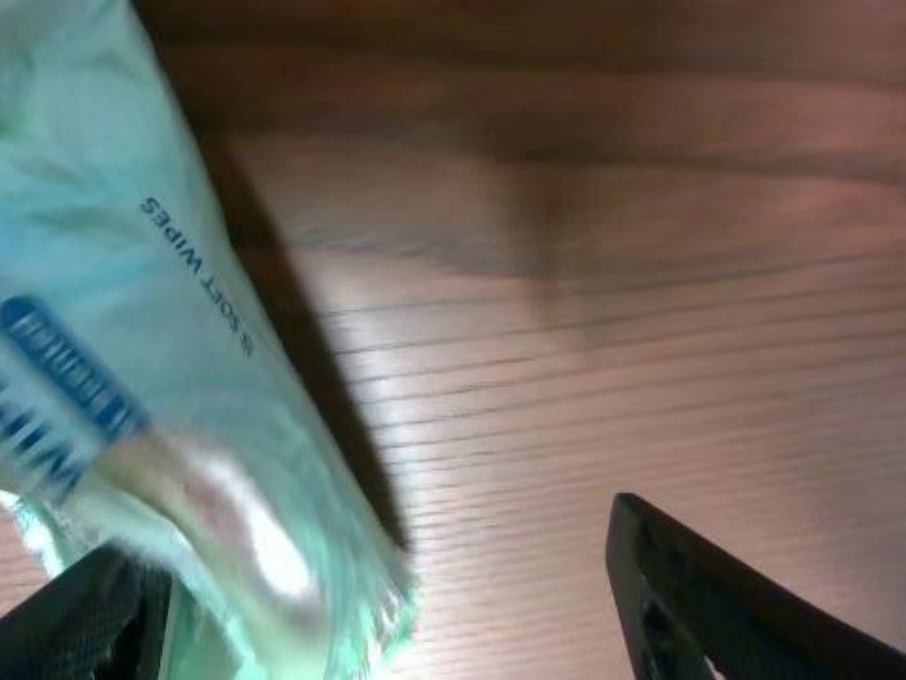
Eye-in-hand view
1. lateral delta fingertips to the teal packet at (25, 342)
1.4 inches to the left
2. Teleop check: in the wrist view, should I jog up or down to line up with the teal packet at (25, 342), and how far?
1.8 inches up
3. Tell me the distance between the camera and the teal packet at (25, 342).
2.4 inches
